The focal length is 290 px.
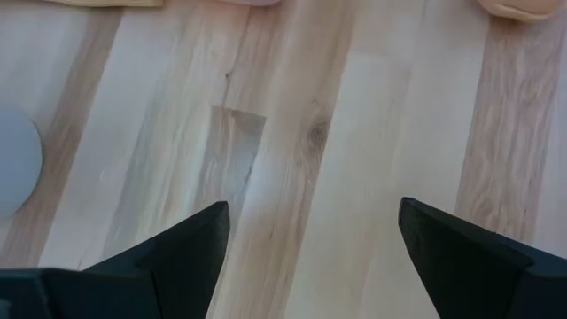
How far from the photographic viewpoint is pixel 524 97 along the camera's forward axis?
182mm

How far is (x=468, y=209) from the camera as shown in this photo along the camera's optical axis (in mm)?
178

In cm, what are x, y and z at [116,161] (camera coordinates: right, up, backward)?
(-12.3, 0.1, -20.6)

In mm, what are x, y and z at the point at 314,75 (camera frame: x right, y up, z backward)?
(19, 60, -199)

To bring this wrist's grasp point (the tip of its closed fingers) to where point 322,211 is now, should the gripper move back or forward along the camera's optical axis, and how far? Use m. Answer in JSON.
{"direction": "forward", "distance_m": 0.077}

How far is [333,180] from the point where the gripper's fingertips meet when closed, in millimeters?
82

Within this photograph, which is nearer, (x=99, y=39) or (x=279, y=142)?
(x=279, y=142)

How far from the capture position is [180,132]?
8.02 inches

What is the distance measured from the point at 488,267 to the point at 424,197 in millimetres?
124

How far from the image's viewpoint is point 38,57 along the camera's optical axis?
223 millimetres

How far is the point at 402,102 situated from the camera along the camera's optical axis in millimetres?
190

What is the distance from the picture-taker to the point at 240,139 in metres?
0.198

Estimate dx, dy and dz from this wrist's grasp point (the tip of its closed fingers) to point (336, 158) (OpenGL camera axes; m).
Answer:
(0.023, 0.022, -0.081)

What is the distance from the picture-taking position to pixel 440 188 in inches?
7.13

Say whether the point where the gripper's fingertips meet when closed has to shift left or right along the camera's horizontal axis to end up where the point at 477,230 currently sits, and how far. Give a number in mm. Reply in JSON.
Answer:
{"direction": "right", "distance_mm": 42}

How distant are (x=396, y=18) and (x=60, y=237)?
283 millimetres

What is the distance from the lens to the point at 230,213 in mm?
193

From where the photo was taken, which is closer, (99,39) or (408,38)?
(408,38)

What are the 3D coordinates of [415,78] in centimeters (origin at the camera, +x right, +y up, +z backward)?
(8.7, 5.6, -19.1)

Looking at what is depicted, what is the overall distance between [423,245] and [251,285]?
0.129 m

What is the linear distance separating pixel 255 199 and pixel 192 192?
0.044 meters

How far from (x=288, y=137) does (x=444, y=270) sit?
132 millimetres

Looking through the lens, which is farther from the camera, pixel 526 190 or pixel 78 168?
pixel 78 168

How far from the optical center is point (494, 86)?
0.185m
